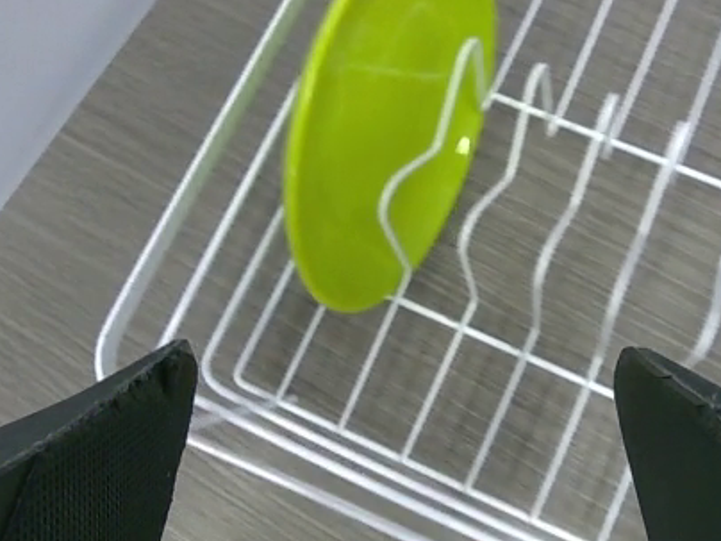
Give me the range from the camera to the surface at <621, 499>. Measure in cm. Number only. 29.7
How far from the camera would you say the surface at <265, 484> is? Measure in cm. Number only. 31.6
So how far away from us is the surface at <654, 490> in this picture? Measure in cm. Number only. 12.3
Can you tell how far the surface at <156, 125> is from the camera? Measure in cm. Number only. 36.4
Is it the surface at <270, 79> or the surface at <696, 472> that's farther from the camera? surface at <270, 79>
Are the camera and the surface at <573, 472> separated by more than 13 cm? Yes
